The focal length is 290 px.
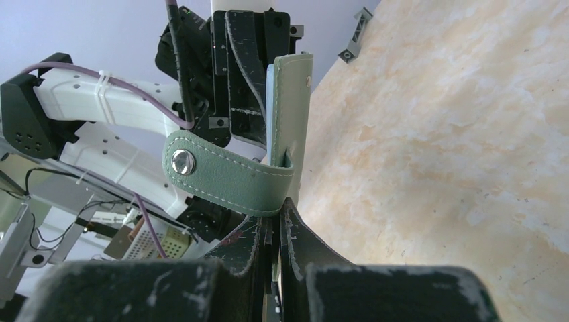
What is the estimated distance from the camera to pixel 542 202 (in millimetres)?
202

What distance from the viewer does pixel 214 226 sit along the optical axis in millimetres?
499

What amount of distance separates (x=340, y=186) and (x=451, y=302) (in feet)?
1.292

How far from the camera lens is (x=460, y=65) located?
341mm

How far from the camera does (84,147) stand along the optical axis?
16.40 inches

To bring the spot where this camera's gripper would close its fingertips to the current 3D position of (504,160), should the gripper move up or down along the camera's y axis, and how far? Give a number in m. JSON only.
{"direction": "up", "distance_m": 0.022}

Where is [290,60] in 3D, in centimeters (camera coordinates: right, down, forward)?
(0.2, -4.4, 12.5)

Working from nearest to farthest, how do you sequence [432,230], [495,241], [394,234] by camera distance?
[495,241], [432,230], [394,234]

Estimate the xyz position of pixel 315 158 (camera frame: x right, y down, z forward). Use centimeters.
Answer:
(5.6, -0.8, 52.9)

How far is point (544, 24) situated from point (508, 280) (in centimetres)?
24.7

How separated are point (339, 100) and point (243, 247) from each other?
1.716 feet

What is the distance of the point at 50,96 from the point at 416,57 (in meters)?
0.499

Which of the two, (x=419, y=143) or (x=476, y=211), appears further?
(x=419, y=143)

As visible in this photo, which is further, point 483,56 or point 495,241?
point 483,56

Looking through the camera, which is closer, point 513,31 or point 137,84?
point 513,31

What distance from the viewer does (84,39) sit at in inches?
25.38

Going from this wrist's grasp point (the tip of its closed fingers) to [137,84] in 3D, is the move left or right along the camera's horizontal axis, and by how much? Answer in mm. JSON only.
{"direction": "left", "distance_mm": 185}

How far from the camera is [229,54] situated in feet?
0.769

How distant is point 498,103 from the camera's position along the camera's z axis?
0.272 m

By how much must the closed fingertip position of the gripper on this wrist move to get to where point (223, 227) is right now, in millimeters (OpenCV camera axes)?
(-105, 94, 363)

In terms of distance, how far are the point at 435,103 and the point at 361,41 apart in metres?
0.355

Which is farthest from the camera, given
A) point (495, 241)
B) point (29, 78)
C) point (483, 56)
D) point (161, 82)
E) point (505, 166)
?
point (161, 82)

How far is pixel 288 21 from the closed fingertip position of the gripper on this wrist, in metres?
0.159

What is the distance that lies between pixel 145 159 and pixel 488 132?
450 millimetres

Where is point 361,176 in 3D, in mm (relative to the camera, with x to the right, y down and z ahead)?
(103, 18, 390)

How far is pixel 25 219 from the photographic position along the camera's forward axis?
2.223 ft

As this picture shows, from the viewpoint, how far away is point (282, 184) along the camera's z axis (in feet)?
0.375
